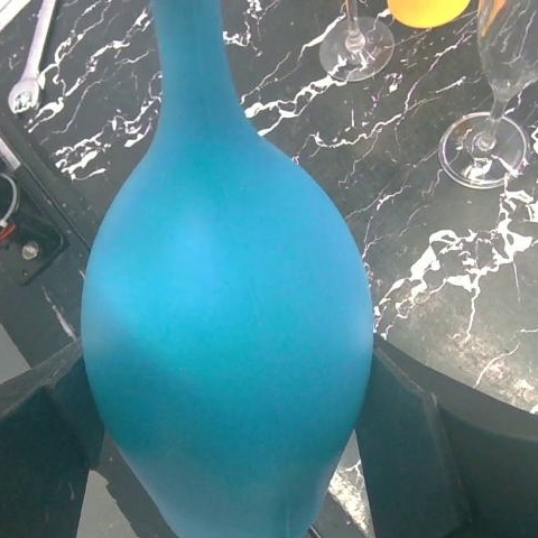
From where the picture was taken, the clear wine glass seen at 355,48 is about 45.7cm away.
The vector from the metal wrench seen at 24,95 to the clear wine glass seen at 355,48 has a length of 38.0cm.
